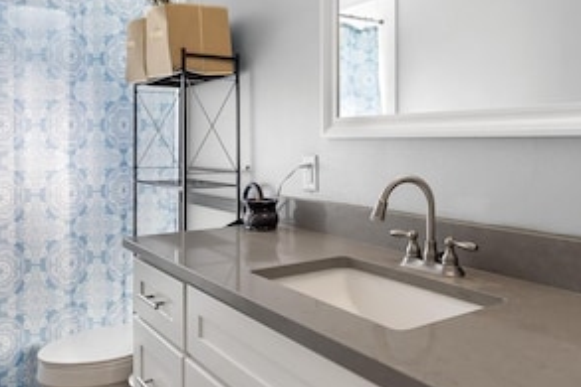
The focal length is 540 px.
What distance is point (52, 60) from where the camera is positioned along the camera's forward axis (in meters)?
2.41

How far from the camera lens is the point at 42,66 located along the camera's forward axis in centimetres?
239

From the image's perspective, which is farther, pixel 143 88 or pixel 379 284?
pixel 143 88

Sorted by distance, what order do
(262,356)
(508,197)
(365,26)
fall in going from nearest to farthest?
(262,356) < (508,197) < (365,26)

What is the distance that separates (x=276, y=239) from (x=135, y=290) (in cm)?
45

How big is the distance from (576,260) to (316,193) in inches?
33.2

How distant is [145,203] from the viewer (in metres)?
2.67

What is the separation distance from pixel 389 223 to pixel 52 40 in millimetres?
1828

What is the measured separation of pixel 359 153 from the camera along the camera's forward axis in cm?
159

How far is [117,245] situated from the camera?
260 cm

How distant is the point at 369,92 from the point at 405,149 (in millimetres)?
205

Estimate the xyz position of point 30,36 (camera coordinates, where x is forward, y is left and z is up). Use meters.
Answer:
(2.35, 1.18, 0.71)

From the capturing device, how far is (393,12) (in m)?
1.45

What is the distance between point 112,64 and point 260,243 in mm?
1456

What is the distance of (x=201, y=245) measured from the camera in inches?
60.5

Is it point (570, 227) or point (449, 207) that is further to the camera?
point (449, 207)

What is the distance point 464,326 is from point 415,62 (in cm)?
75

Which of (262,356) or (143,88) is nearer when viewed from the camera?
(262,356)

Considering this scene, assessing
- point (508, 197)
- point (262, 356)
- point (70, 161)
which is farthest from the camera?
point (70, 161)

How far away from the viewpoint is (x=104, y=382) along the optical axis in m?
2.00

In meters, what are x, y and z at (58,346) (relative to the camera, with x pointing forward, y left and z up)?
(2.14, 0.91, -0.59)

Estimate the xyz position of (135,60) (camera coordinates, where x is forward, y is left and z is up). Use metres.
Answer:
(2.21, 0.65, 0.56)

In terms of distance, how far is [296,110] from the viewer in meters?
1.84
